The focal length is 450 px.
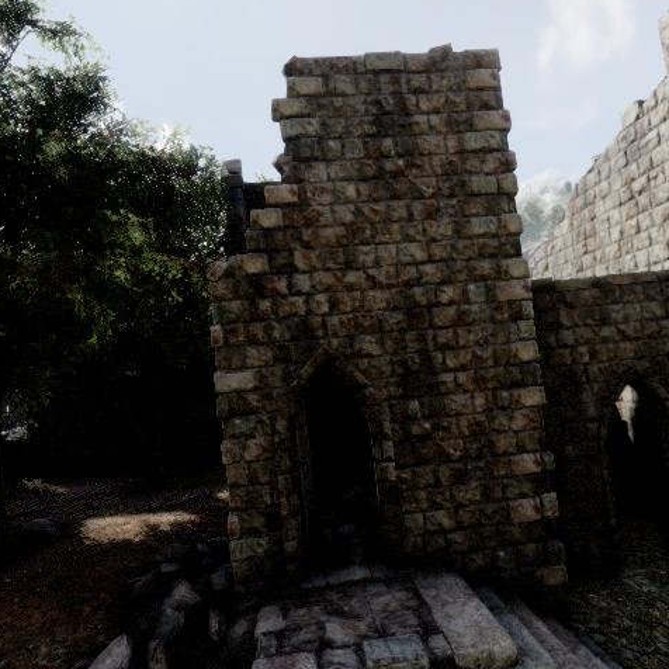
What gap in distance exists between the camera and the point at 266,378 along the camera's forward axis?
8095mm

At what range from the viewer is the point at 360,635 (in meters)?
6.35

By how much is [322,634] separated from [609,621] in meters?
5.50

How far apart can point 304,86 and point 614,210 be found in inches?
395

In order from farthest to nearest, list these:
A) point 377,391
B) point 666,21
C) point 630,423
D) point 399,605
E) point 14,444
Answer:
point 14,444, point 630,423, point 666,21, point 377,391, point 399,605

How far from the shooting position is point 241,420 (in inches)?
314

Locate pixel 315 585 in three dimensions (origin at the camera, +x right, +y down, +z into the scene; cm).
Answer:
(-34, 439, 778)

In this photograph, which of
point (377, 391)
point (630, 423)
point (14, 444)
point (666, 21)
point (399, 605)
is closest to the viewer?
point (399, 605)

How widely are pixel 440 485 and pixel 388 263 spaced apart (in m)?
4.23

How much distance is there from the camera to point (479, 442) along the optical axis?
8389mm

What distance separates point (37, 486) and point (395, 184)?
17.4 m

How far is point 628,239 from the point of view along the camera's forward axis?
508 inches

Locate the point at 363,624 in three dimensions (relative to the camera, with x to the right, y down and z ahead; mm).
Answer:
(425, 4323, 6622)

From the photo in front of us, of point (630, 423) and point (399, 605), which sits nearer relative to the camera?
point (399, 605)

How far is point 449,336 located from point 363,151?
12.7 ft

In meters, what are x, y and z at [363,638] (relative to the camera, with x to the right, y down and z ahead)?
(0.40, 4.30, 6.28)

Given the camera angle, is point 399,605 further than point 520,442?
No

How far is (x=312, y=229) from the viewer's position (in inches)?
331

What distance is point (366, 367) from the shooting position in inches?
326

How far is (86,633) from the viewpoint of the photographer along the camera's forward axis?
7774 mm

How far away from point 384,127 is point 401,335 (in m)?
4.01

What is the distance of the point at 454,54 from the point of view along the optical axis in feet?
29.4

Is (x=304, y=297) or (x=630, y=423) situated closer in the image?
(x=304, y=297)
